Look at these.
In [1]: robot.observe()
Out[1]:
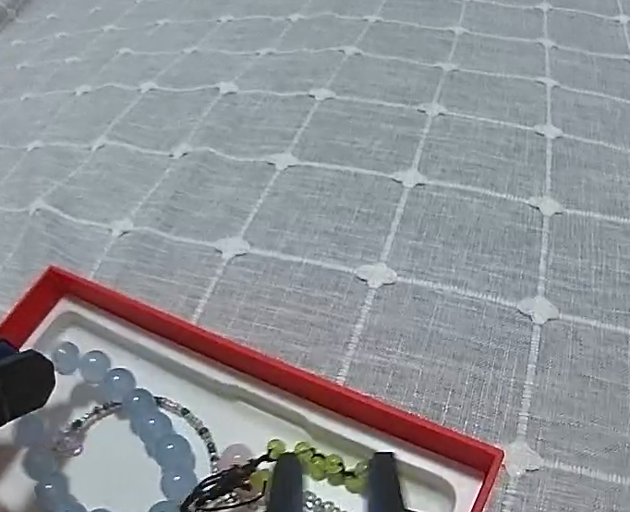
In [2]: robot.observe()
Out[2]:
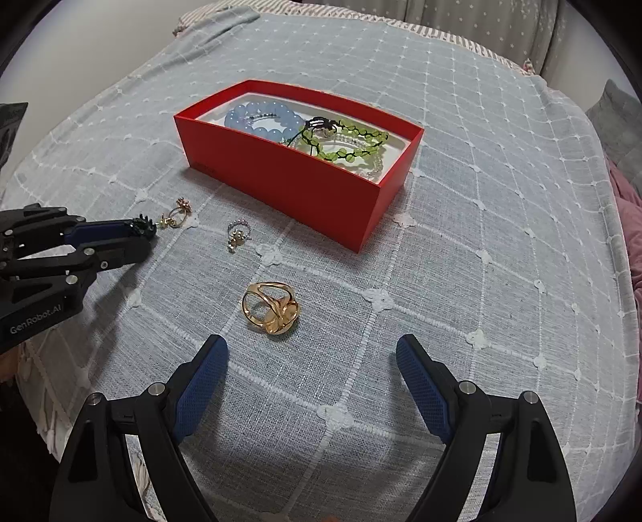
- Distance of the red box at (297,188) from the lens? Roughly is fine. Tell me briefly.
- The camera is 0.14 m from the red box at (297,188).
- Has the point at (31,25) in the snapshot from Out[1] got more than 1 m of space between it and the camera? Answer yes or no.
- No.
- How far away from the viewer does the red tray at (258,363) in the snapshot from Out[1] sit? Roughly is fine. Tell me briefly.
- About 0.17 m.
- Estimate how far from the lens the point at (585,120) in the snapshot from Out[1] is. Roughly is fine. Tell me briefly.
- 0.33 m.
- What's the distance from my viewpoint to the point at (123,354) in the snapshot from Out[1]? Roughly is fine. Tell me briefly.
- That's 0.19 m.
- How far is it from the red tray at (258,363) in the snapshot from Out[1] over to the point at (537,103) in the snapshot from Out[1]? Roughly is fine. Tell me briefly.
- About 0.27 m apart.
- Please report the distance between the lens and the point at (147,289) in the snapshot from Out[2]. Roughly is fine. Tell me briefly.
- Roughly 0.13 m.
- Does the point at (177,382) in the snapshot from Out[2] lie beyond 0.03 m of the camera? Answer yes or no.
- Yes.
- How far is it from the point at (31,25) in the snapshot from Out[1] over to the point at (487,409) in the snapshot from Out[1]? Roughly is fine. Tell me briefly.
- Roughly 0.71 m in a straight line.
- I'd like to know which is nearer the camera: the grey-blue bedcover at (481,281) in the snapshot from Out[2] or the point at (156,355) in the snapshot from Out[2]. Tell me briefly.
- The closer one is the point at (156,355) in the snapshot from Out[2].
